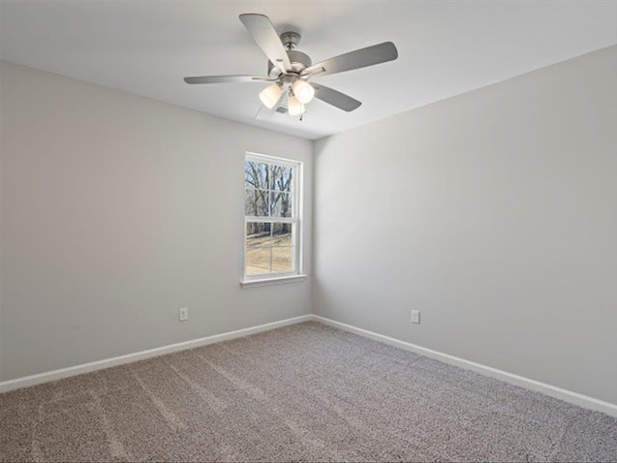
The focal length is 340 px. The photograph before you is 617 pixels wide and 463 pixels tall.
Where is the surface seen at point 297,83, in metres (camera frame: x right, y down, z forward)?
(-0.06, -0.85, 1.94)

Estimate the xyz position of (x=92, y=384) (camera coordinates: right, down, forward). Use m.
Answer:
(-1.60, 1.13, 2.52)

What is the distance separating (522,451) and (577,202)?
1.59 m

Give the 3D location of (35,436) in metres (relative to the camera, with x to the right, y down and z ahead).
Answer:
(-1.53, 1.15, 1.90)

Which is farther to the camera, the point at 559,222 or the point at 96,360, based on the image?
the point at 96,360

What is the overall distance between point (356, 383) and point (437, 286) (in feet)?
3.74

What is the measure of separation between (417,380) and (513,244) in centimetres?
128

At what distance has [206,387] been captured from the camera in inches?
97.7

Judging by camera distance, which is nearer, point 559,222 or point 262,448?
point 262,448

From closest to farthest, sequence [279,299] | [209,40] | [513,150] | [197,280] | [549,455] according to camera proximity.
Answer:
1. [549,455]
2. [209,40]
3. [513,150]
4. [197,280]
5. [279,299]

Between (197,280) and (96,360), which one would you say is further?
(197,280)

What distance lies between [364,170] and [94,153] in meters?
2.53

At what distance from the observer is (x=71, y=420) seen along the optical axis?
205 centimetres

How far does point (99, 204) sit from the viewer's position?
2.77 metres

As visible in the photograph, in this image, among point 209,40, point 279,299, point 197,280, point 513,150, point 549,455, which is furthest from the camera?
point 279,299

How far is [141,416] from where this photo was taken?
210cm

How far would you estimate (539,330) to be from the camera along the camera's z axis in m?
2.45

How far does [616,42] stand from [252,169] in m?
3.12

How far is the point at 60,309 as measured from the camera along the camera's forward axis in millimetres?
2608

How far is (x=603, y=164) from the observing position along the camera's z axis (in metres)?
2.17

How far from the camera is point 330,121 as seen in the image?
3.55 metres

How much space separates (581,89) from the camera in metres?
2.24

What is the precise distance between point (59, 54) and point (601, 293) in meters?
3.91
